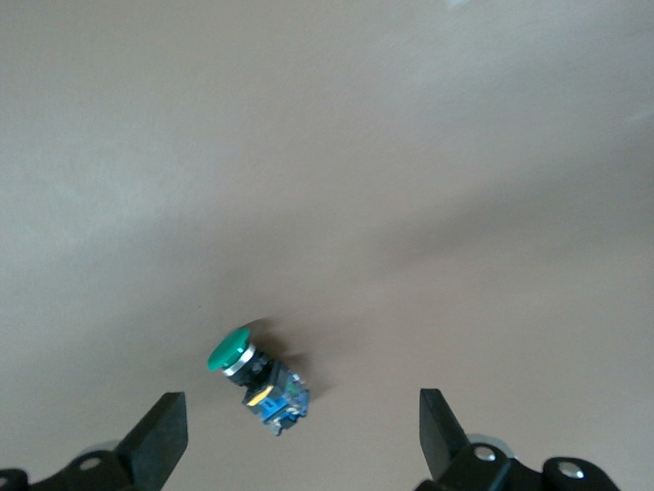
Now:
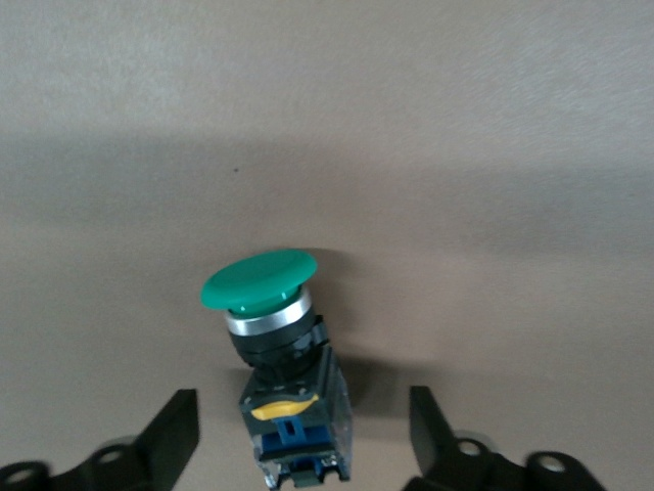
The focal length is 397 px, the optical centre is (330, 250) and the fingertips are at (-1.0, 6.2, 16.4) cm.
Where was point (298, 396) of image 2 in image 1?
[262, 389]
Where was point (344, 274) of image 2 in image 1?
[267, 327]
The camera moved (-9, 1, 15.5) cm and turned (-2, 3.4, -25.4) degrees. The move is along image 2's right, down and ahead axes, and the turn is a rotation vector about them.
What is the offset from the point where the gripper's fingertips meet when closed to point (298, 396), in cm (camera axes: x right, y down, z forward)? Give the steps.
Match in image 1: (262, 389)
Lens distortion: small
Without the rotation = (262, 389) rotated by (2, -3.4, 25.4) degrees = (188, 328)
Disparity in x = 188 − 298 = -110 px
Pixels from centre = 188 − 330 = -142 px
Depth = (focal length × move right − pixels from centre × move ahead) / disparity = (397 × (-9) − (-142) × 15.5) / (-110) = (-3573 − (-2201)) / (-110) = -1372 / (-110) = 12.5 cm
Right of the camera = (x − centre x) × depth / focal length = (298 − 330) × 12.5 / 397 = -1.0 cm
Down from the camera = (y − centre y) × depth / focal length = (396 − 250) × 12.5 / 397 = 4.6 cm
From the fingertips = (right, down, depth) − fingertips = (-1.0, 4.6, 12.5) − (-1.0, 6.2, 16.4) = (0.0, -1.6, -3.9) cm
Is that point where the fingertips would close? no
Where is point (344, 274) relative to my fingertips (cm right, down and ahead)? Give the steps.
Match in image 1: (267, 327)
Lens distortion: small
Without the rotation = (267, 327) rotated by (2, -3.4, 25.4) degrees = (219, 274)
Disparity in x = 219 − 344 = -125 px
Pixels from centre = 219 − 330 = -111 px
Depth = (focal length × move right − pixels from centre × move ahead) / disparity = (397 × (-9) − (-111) × 15.5) / (-125) = (-3573 − (-1720.5)) / (-125) = -1852.5 / (-125) = 14.8 cm
Right of the camera = (x − centre x) × depth / focal length = (344 − 330) × 14.8 / 397 = 0.5 cm
Down from the camera = (y − centre y) × depth / focal length = (274 − 250) × 14.8 / 397 = 0.9 cm
From the fingertips = (right, down, depth) − fingertips = (0.5, 0.9, 14.8) − (-1.0, 6.2, 16.4) = (1.5, -5.3, -1.6) cm
Is that point where the fingertips would close? no
